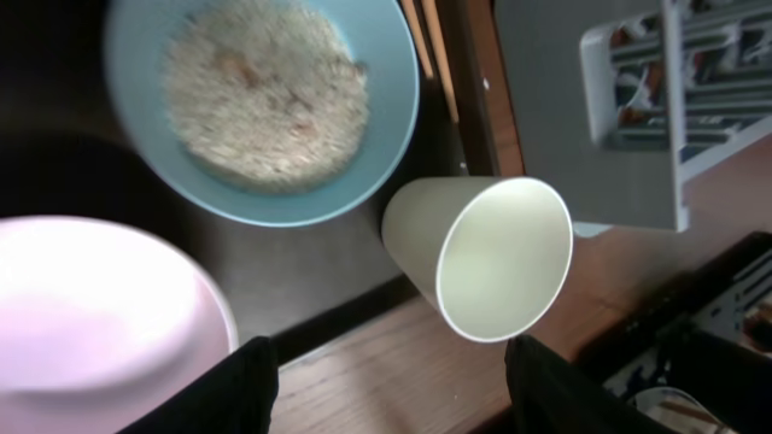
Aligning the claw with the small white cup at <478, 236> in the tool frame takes 5.2 cm right and 3.7 cm down.
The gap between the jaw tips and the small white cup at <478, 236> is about 14.3 cm.
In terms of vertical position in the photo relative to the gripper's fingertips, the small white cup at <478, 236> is further up.
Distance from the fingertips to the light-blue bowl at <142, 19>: 17.7 cm.
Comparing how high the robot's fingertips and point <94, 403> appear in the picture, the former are higher.
